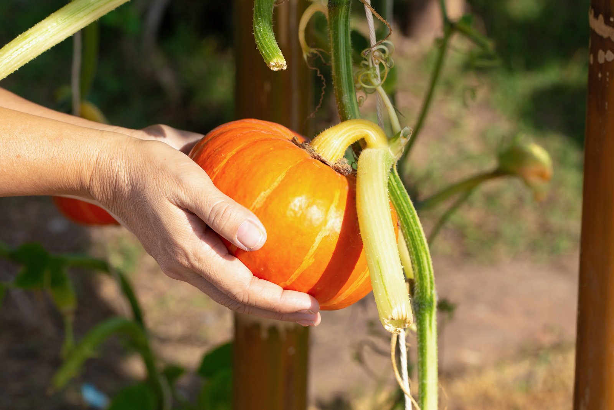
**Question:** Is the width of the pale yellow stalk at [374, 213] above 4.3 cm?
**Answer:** No

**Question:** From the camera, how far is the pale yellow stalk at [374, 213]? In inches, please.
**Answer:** 21.9 in

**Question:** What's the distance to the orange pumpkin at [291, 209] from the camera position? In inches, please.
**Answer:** 23.2 in

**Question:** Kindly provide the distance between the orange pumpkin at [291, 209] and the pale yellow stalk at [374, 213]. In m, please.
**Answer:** 0.059 m

